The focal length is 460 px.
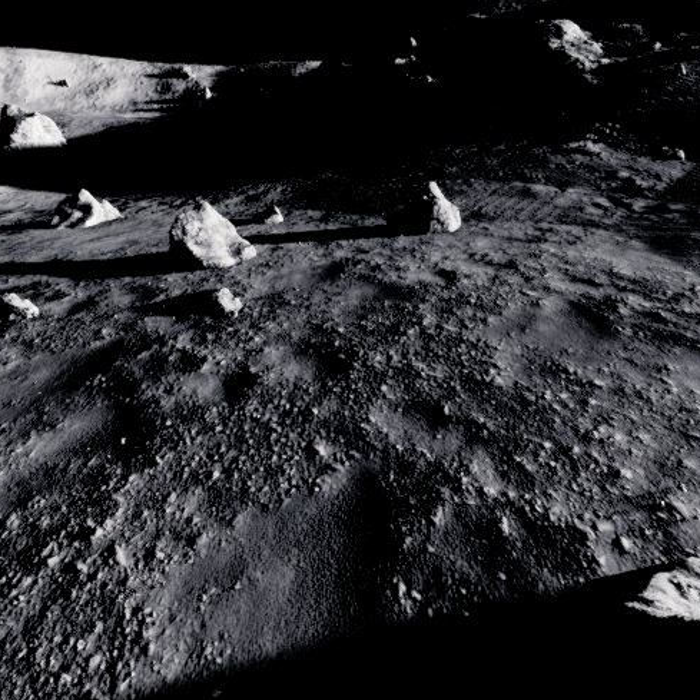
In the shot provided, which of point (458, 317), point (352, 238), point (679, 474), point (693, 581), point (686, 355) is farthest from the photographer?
point (352, 238)

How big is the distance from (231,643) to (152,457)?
1873mm

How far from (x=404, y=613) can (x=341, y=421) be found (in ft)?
6.05

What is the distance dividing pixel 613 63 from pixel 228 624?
34.0 meters

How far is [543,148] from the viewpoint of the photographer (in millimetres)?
18507

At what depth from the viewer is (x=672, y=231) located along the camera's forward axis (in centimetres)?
933

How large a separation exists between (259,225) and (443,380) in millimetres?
10062

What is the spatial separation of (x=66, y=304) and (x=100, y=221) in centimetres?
985

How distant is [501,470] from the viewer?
3.38 metres

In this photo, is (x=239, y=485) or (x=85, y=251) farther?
(x=85, y=251)

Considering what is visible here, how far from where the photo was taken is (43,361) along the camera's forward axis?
544cm

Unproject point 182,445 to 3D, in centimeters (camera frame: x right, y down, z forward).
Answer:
(-147, 84, 388)

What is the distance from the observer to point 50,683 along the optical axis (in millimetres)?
2195

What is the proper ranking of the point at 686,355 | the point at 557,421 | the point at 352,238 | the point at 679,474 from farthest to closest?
the point at 352,238 > the point at 686,355 > the point at 557,421 > the point at 679,474

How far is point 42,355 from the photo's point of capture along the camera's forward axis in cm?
558

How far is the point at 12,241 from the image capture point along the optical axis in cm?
1256

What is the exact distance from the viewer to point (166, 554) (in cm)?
288

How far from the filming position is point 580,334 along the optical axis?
5203 mm

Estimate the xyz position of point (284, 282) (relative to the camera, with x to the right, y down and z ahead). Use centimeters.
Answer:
(-110, -109, 765)

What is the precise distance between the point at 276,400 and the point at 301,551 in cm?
184

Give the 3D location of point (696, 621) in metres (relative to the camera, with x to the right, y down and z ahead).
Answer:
(1.13, 0.89, 1.48)

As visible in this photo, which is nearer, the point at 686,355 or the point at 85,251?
the point at 686,355

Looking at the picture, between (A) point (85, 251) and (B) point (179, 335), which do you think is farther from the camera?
(A) point (85, 251)
